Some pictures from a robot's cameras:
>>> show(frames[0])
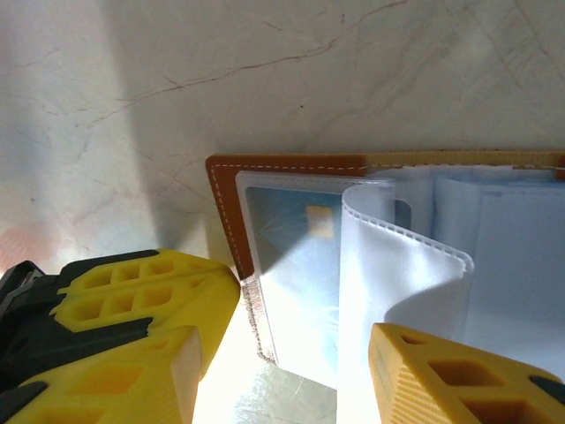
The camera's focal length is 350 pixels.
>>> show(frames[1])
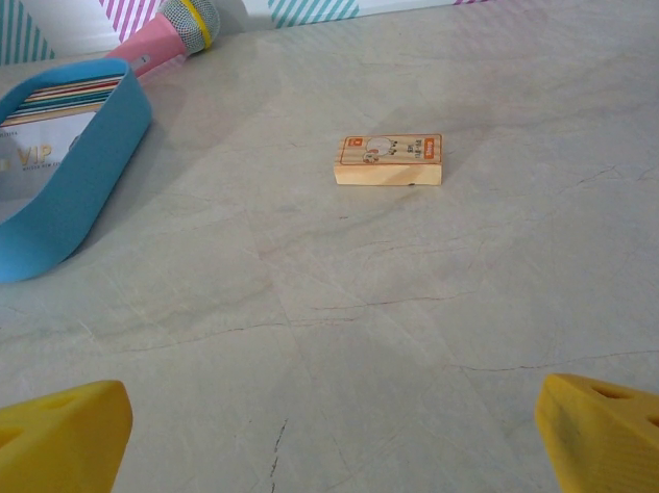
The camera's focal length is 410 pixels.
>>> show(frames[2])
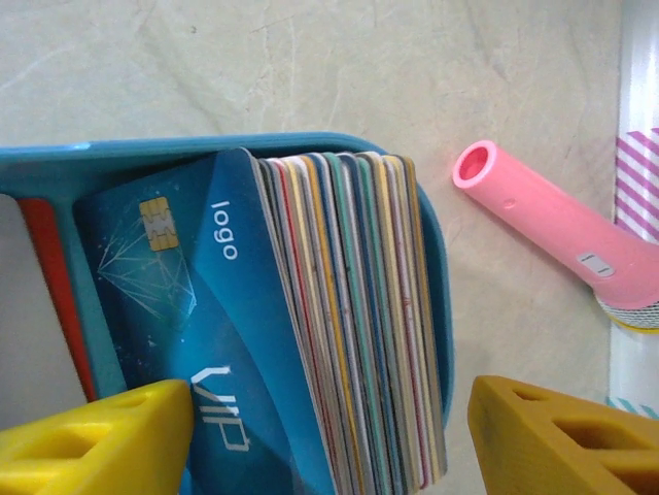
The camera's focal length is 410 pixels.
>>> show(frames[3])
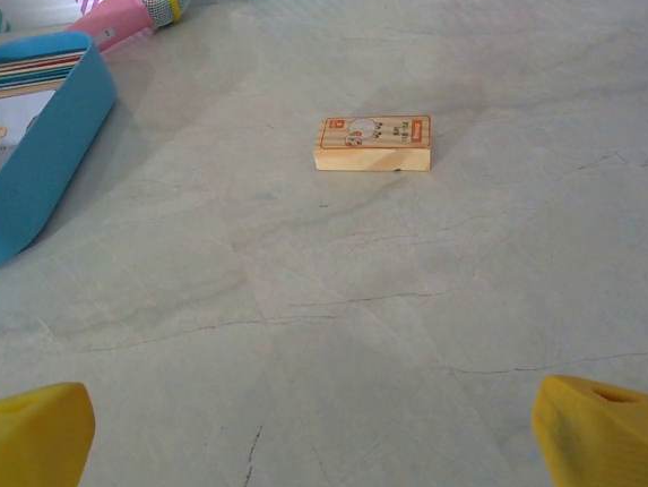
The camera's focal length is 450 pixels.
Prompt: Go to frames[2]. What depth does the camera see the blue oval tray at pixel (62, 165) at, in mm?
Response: 75

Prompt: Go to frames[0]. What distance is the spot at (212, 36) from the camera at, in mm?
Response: 109

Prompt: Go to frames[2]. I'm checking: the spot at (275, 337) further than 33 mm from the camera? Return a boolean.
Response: True

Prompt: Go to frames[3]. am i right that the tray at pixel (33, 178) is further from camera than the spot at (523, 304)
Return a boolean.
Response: True

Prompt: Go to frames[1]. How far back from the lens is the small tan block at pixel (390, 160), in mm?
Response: 230

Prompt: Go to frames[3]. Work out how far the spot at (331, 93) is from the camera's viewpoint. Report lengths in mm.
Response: 290

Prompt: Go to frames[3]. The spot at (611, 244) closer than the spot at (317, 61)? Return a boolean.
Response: True

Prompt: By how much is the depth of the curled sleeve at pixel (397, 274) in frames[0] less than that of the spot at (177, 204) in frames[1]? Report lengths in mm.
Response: 164

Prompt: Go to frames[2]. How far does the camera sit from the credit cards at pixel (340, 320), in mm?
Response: 86

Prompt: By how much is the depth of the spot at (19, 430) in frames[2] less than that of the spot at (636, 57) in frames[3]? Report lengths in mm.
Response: 203

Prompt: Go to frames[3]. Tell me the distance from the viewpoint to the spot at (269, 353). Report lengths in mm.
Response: 180

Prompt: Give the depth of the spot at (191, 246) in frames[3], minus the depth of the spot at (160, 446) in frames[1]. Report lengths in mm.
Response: 59

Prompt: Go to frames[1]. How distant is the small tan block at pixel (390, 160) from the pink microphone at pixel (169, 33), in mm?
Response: 268

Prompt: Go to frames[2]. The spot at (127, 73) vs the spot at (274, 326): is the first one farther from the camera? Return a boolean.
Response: True

